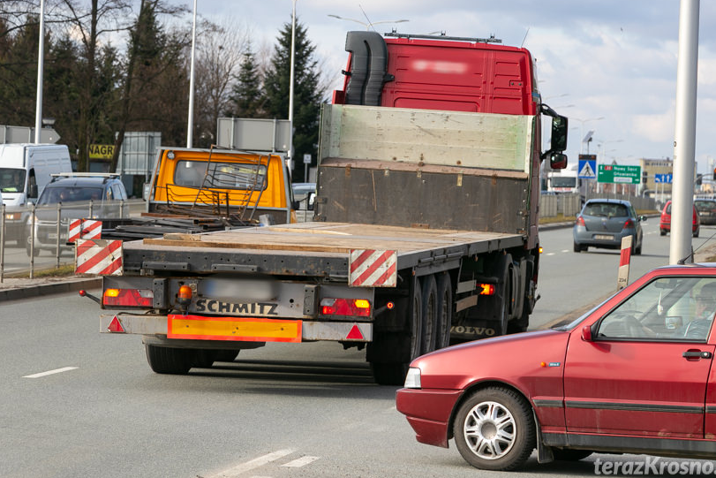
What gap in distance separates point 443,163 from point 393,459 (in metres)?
7.73

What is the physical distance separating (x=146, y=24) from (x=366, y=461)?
52.5m

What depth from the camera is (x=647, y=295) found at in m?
7.35

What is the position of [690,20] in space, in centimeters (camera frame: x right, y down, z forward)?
(377, -247, 1442)

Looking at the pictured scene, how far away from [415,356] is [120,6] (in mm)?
45930

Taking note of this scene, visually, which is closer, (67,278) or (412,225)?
(412,225)

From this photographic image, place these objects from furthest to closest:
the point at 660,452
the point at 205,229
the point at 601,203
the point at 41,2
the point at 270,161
the point at 41,2
the point at 601,203
the point at 270,161
the point at 205,229
the point at 660,452

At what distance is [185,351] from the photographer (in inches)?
464

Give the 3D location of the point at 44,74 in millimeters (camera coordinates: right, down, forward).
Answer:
(-16574, -8684, 67507)

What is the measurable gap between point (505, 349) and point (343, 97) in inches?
345

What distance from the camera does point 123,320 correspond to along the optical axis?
1042 cm

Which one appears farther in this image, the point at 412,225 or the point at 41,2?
the point at 41,2

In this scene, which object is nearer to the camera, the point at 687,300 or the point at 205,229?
the point at 687,300

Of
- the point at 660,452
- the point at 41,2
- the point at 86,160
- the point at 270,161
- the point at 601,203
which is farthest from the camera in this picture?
the point at 86,160

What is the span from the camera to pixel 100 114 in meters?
59.8

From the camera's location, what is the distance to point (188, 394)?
10569 mm

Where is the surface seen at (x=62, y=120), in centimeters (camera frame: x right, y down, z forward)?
(-1522, -609, 6570)

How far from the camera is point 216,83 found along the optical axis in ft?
260

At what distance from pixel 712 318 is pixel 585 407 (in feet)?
2.88

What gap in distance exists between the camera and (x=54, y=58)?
2207 inches

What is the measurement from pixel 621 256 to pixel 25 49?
51711mm

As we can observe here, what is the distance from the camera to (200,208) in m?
18.2

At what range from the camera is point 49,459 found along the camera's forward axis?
763 cm
